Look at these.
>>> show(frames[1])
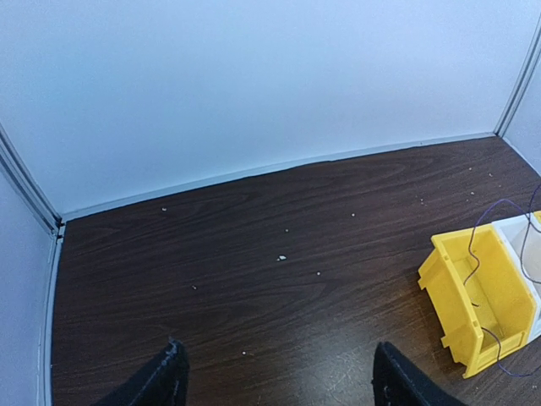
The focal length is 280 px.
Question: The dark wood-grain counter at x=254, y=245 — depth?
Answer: 0.407 meters.

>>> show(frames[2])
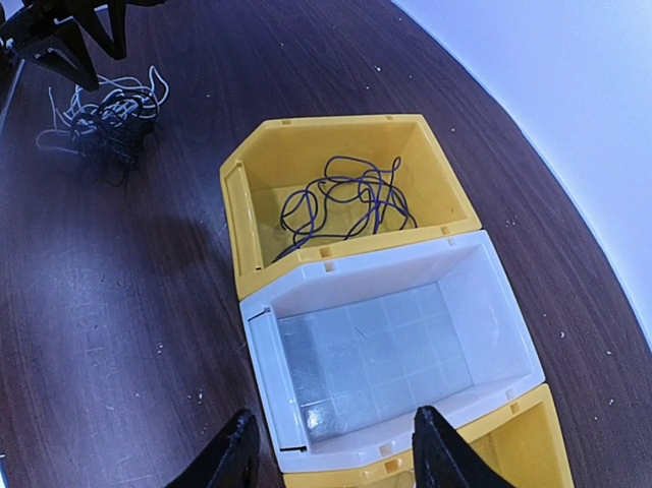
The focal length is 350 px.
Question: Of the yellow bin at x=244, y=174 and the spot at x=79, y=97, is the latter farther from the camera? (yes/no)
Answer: Yes.

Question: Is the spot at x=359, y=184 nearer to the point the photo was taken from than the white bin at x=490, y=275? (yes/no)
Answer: No.

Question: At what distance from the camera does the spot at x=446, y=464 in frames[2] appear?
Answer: 0.065 meters.

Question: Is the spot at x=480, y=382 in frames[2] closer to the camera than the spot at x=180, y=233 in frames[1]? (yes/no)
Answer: Yes.

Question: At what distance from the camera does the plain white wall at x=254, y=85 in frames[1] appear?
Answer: 0.413 meters.

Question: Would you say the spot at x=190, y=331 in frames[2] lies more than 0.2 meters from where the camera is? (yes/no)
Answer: Yes.

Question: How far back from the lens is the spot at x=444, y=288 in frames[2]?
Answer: 0.290 meters.

